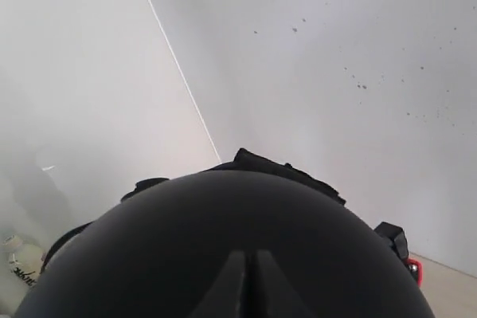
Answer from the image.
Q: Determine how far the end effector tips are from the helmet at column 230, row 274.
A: about 23 mm
